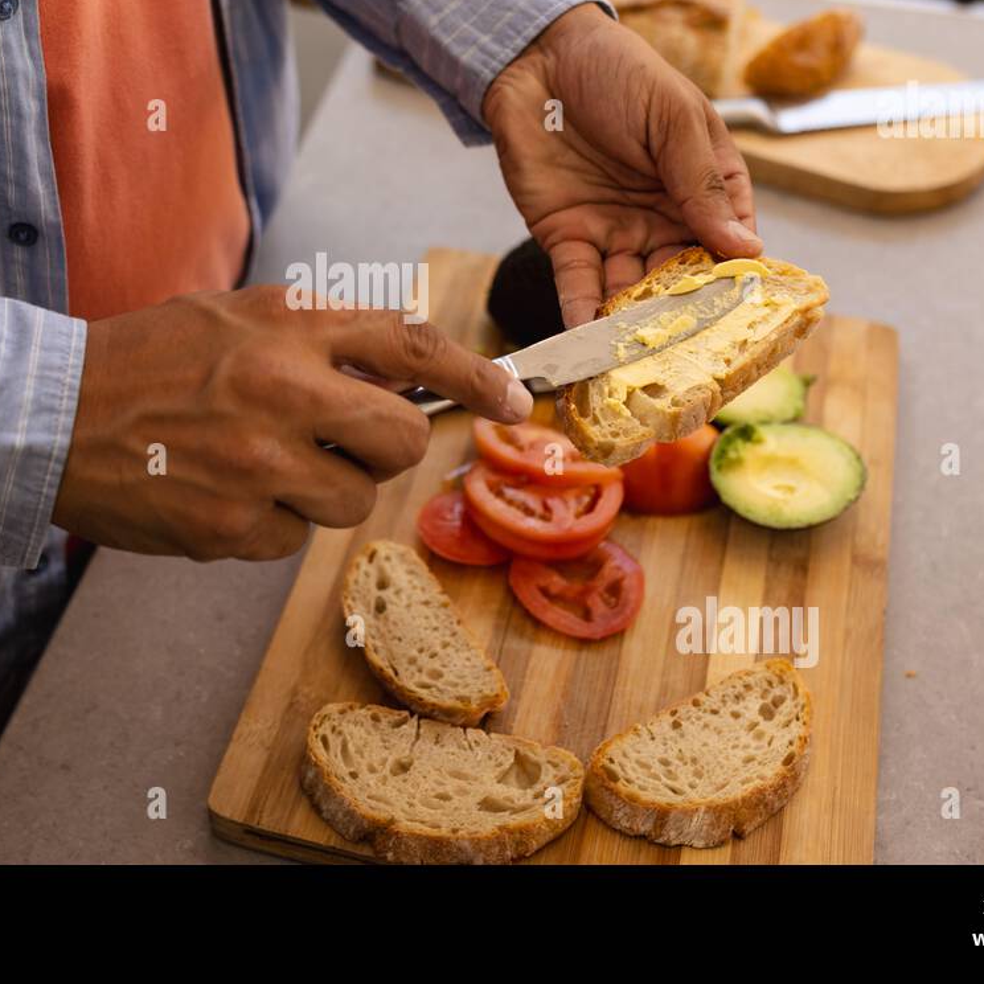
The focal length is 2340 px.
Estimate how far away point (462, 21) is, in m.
1.168
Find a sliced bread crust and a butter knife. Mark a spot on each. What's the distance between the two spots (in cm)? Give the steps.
Sliced bread crust: at (437, 784), depth ≈ 102.2 cm
Butter knife: at (614, 337), depth ≈ 105.1 cm
Offset across the image ≈ 21.2 cm
Depth offset = 105.1 − 102.2 = 2.9 cm
Distance = √(offset across the image² + depth offset²) = √(21.2² + 2.9²) = 21.4 cm
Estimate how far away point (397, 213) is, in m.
1.383
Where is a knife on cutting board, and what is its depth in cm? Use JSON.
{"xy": [892, 106], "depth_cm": 140.3}
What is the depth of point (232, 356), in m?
0.917
